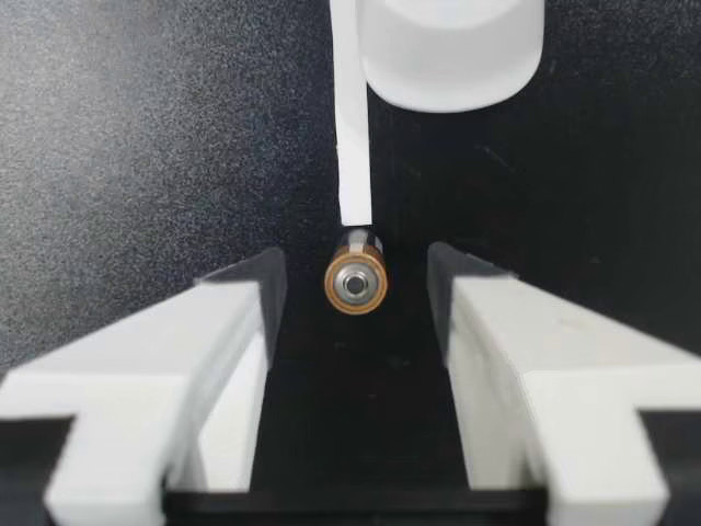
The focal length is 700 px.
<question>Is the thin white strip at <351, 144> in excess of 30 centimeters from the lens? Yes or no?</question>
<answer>no</answer>
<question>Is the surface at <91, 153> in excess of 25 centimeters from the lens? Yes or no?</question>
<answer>no</answer>
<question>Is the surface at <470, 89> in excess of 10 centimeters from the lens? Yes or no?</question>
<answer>yes</answer>
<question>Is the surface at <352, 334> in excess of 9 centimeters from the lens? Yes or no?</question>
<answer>yes</answer>
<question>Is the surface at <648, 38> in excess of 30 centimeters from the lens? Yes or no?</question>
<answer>no</answer>
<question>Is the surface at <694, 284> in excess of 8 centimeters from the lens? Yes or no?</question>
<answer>yes</answer>
